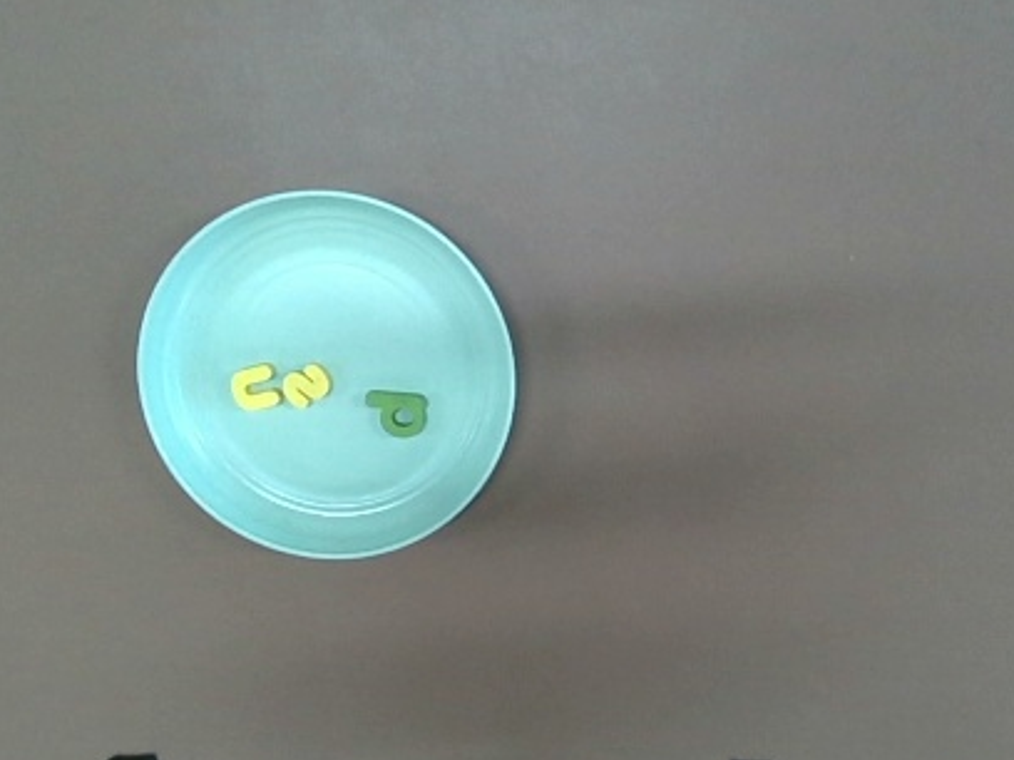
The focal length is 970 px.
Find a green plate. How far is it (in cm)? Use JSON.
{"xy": [316, 284], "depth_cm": 51.4}
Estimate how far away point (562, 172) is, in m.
0.503
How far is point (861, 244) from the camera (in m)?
0.511
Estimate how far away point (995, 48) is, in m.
0.485
